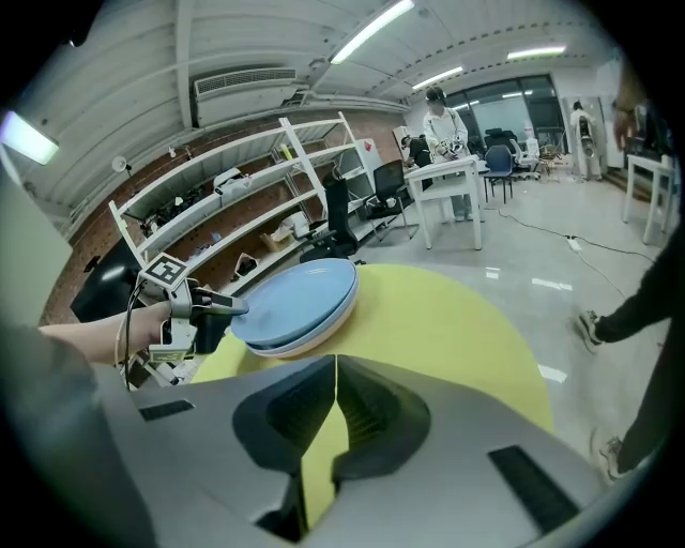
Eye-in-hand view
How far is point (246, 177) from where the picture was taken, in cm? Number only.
130.4
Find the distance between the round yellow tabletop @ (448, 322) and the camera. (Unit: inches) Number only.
6.8
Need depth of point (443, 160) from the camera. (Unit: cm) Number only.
120.3
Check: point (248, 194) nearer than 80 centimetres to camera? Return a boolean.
false
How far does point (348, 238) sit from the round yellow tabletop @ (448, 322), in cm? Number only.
129.7
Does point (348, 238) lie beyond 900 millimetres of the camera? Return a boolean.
true
